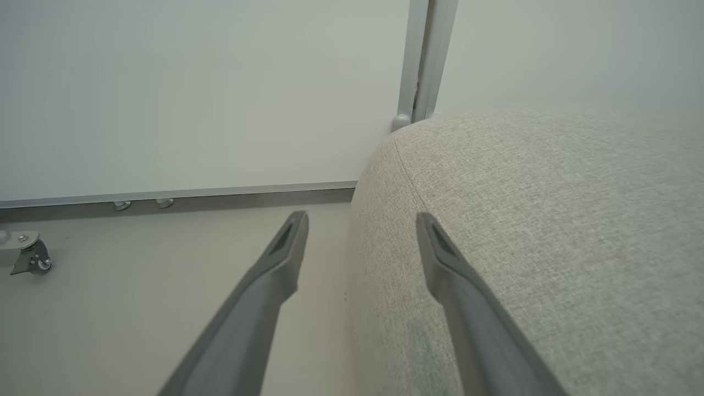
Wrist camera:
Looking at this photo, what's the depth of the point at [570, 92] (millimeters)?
The depth is 560 mm.
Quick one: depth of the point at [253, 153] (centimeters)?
I'd say 57.3 cm.
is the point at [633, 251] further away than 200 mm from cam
No.
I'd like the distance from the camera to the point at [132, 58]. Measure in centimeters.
Depth: 43.6 cm.
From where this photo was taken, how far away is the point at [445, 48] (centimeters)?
Estimated at 48.6 cm.
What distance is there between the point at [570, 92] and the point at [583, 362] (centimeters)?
About 68.9 cm apart.
